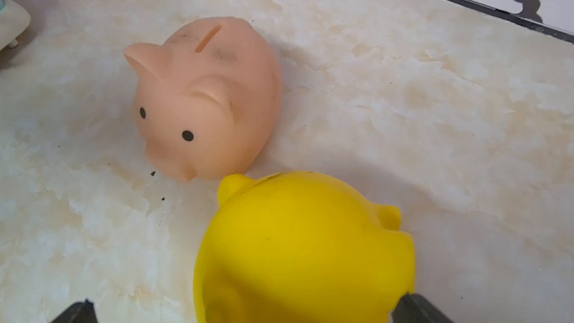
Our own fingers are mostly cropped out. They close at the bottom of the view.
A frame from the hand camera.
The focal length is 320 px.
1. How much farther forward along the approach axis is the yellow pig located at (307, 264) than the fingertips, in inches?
1.2
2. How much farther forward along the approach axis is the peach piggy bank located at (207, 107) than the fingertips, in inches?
4.6
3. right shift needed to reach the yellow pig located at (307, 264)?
yes
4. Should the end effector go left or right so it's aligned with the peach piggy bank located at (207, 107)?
left
